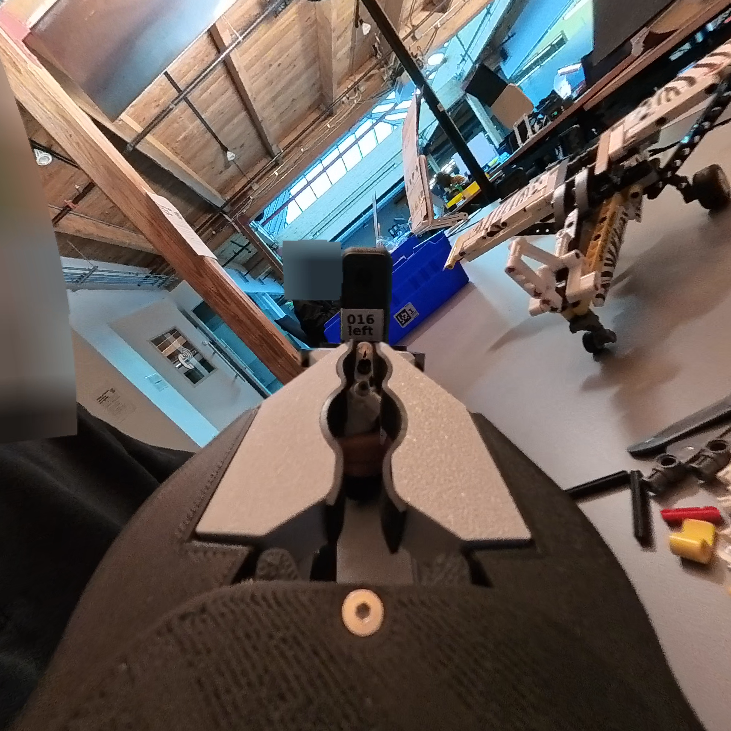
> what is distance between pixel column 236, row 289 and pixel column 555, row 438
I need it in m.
2.100 m
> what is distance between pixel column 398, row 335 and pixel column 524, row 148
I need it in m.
2.339 m
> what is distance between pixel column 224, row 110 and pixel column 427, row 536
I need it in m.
5.584 m
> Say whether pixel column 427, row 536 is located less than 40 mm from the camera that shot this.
no
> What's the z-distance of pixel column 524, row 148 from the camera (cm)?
228.0 cm
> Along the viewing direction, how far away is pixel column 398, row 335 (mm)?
635 mm
